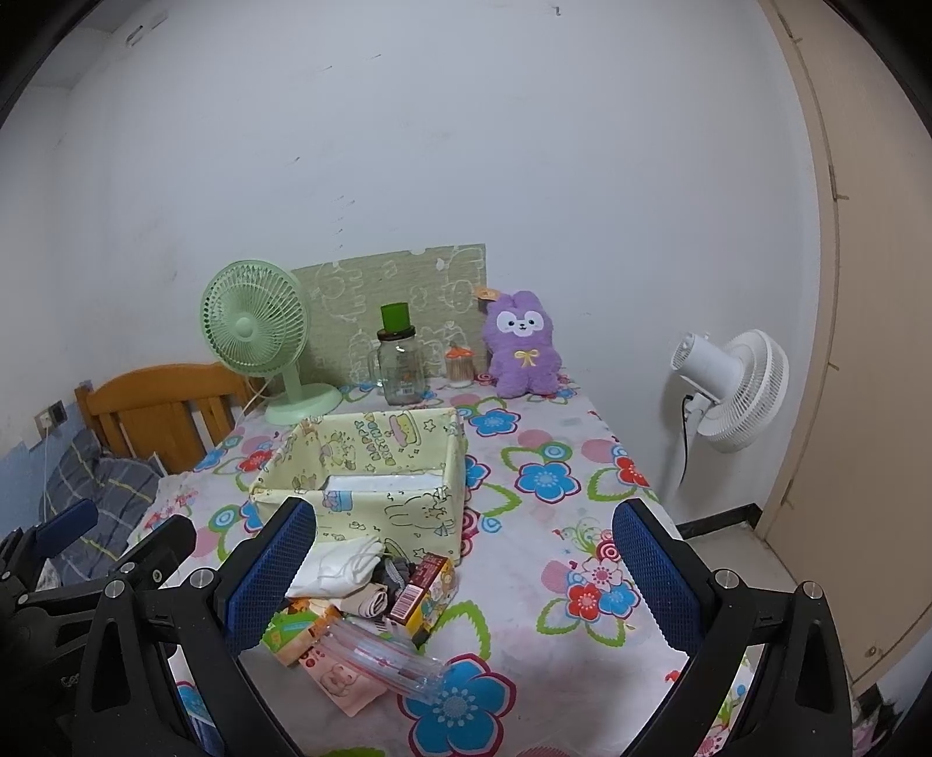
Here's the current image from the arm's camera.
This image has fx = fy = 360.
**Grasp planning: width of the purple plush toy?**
11.6 centimeters.

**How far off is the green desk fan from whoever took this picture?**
49.9 centimeters.

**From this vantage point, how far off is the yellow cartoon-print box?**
43.1 centimeters.

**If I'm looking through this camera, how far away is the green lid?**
61.7 centimeters.

